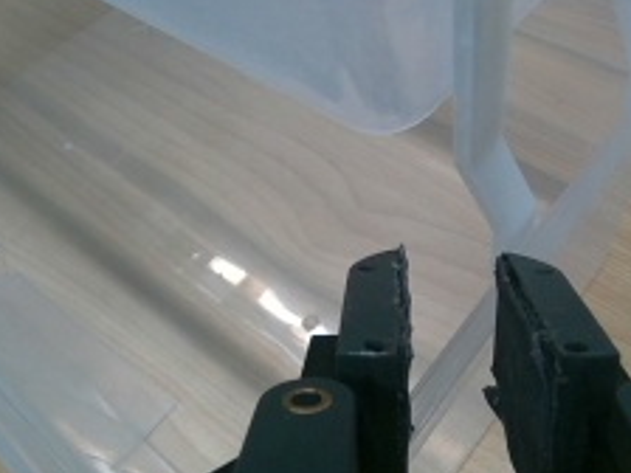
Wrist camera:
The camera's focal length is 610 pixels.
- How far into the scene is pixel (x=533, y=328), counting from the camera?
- Depth: 80 millimeters.
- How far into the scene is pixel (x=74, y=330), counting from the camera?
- Depth: 252 millimeters.
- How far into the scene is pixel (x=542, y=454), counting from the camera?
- Depth: 73 millimeters.
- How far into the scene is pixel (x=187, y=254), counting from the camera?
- Depth: 261 millimeters.
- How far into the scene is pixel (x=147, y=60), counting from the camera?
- Depth: 342 millimeters.
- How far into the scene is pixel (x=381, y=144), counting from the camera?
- Depth: 272 millimeters.
